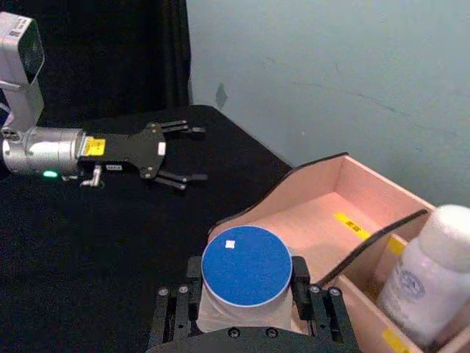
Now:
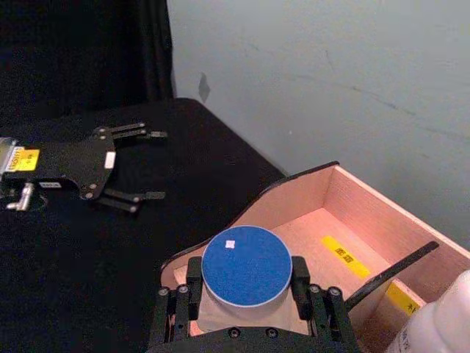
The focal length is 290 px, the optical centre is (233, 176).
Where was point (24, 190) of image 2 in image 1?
[95, 171]
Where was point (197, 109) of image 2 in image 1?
[215, 114]
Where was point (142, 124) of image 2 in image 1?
[184, 121]
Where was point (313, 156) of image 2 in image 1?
[324, 153]
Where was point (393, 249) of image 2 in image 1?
[391, 219]
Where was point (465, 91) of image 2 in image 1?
[448, 95]
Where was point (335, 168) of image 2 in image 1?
[345, 157]
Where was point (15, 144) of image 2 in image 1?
[85, 135]
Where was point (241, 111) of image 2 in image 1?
[257, 116]
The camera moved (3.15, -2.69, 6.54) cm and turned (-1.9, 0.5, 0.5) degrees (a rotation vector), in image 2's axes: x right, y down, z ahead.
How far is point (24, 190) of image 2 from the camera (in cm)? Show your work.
Same point in image 1: (95, 171)
Lens distortion: small
Without the rotation = (95, 171) rotated by (1.9, -0.5, -0.5) degrees = (92, 163)
Disparity in x = 92 - 24 = 68 px
Pixels from centre = 92 - 233 = -141 px
Depth = (focal length · move right - pixels from centre · move ahead) / disparity = (290 · 3.15 - (-141) · 6.54) / 68 = (913.5 - (-922.14)) / 68 = 1835.64 / 68 = 27.0 cm
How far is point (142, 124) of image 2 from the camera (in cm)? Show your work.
Same point in image 1: (184, 121)
Lens distortion: small
Without the rotation = (184, 121) rotated by (1.9, -0.5, -0.5) degrees = (181, 111)
Disparity in x = 181 - 142 = 39 px
Pixels from centre = 181 - 233 = -52 px
Depth = (focal length · move right - pixels from centre · move ahead) / disparity = (290 · 3.15 - (-52) · 6.54) / 39 = (913.5 - (-340.08)) / 39 = 1253.58 / 39 = 32.1 cm
